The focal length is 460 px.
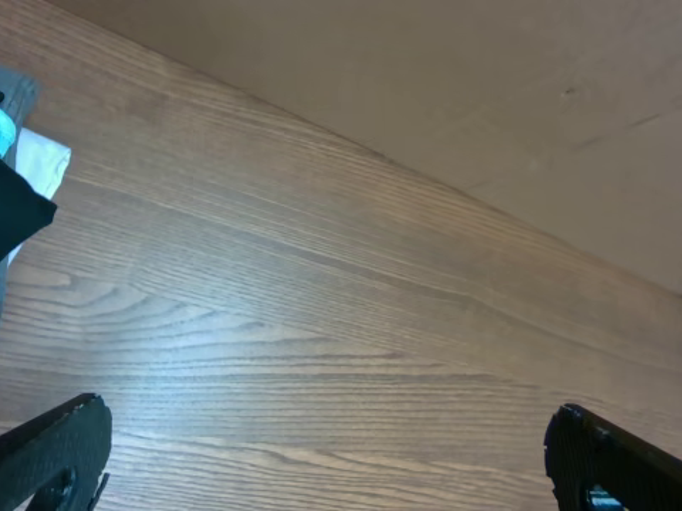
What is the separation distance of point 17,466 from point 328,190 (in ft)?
1.695

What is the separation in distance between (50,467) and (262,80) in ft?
1.613

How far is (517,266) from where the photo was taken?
736mm

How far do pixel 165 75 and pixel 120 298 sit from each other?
24.3 cm

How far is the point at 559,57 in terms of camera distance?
411 mm

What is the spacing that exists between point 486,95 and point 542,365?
17.35 inches

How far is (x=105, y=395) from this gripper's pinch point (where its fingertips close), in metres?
0.372

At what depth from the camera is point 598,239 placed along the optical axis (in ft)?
2.572

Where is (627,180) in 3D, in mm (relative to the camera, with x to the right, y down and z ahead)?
(365, -95, 593)

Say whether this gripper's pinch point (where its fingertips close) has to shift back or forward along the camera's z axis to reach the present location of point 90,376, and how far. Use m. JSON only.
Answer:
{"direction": "forward", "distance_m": 0.296}

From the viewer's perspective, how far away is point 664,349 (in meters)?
0.925

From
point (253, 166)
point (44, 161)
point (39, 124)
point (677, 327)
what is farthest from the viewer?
point (677, 327)

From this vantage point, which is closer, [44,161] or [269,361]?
[44,161]

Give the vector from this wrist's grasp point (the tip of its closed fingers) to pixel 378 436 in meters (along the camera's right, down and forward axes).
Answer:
(0.046, 0.175, 0.437)

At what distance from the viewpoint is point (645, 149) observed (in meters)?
0.525

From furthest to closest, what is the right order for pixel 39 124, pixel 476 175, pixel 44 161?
pixel 476 175, pixel 39 124, pixel 44 161

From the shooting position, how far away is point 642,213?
0.671m

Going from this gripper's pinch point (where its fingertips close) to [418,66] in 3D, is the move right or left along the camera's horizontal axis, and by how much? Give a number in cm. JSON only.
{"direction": "right", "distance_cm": 7.8}

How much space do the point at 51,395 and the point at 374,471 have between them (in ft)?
1.111

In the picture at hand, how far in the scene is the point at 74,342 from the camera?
0.390 meters

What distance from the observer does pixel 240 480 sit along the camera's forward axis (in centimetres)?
44.0

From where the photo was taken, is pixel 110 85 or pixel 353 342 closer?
pixel 110 85

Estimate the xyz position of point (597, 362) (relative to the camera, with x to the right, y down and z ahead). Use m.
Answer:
(0.439, 0.184, 0.794)

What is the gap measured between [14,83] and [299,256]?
0.303m

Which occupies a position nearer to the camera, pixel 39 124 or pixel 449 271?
pixel 39 124

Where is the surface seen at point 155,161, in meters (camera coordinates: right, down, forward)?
(-0.188, -0.096, 0.462)

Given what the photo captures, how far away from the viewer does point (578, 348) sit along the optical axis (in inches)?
30.54
